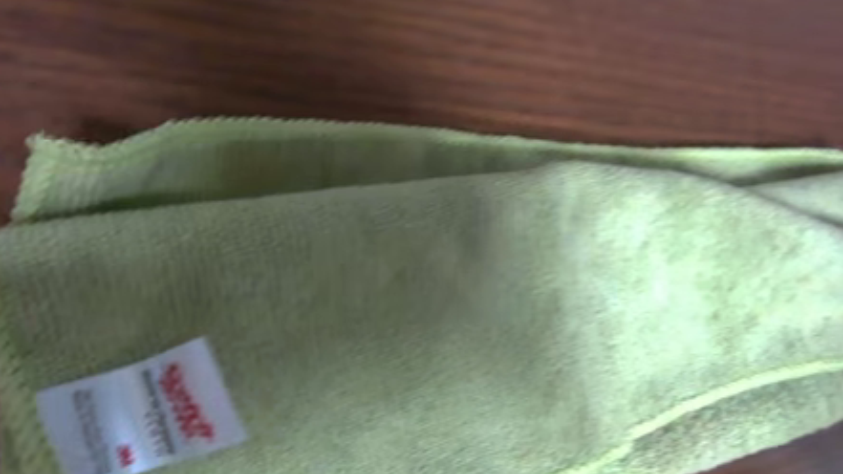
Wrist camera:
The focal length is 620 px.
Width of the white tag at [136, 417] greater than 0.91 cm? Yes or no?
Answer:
yes
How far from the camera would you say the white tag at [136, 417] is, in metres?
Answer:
about 0.119 m
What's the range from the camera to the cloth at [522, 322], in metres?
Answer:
about 0.165 m
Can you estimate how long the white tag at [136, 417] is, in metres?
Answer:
about 0.032 m
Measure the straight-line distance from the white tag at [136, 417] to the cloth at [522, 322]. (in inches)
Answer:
about 3.8 in
